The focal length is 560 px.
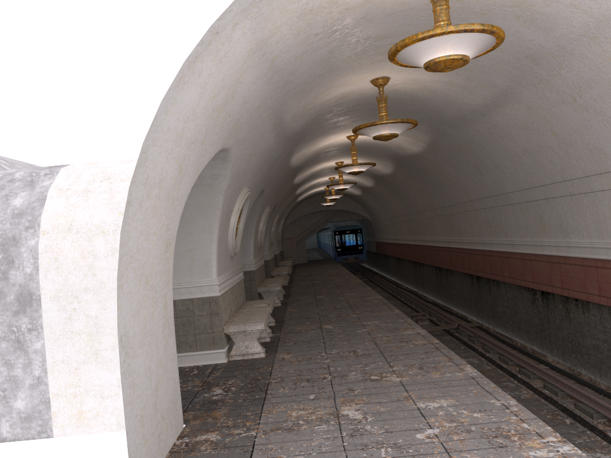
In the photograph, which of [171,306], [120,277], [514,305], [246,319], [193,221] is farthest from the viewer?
[514,305]

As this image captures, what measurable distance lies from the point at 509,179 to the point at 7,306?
8717 millimetres

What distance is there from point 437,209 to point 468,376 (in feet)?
36.8

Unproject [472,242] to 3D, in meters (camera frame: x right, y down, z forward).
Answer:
(4.23, 0.34, 14.22)

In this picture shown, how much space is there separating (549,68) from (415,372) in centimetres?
399

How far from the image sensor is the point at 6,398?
5.39 metres

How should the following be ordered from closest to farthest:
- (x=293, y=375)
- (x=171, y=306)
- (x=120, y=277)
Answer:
(x=120, y=277) → (x=171, y=306) → (x=293, y=375)

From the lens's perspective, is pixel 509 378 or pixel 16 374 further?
pixel 509 378

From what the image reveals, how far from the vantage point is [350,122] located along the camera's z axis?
38.7ft

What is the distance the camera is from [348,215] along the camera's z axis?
3517 centimetres

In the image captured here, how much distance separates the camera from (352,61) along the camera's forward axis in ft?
24.1

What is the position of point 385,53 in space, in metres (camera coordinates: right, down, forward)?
(1.05, -2.30, 7.34)

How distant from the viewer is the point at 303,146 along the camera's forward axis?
12436mm

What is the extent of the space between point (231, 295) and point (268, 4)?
5924mm

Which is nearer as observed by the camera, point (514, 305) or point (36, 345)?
point (36, 345)

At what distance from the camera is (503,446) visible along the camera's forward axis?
420cm

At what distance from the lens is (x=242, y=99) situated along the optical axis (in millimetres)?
5794

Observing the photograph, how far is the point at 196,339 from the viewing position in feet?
26.5

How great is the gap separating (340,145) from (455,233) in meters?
4.17

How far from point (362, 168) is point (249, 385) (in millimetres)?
7671

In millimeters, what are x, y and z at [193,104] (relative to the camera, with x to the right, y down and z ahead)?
(-896, -996, 4451)

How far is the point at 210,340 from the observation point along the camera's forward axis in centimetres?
808

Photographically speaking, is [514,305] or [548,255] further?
[514,305]
